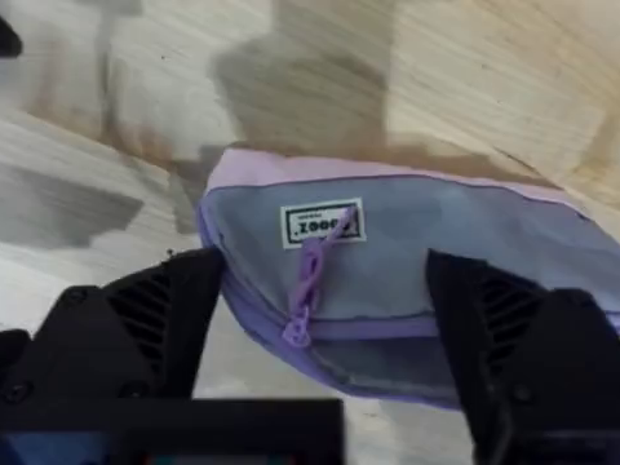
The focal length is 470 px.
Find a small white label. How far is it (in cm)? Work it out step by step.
Position in the image: (309, 220)
Endpoints: (282, 227), (363, 219)
Size in pixels = sqrt((363 - 282)**2 + (227 - 219)**2) = 81 px
Actual size ~ 3.8 cm
Depth = focal length * actual size / size in pixels = 470 * 3.8 / 81 = 22.0 cm
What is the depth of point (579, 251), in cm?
23.0
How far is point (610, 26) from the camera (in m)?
0.242
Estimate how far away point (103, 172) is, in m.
0.257
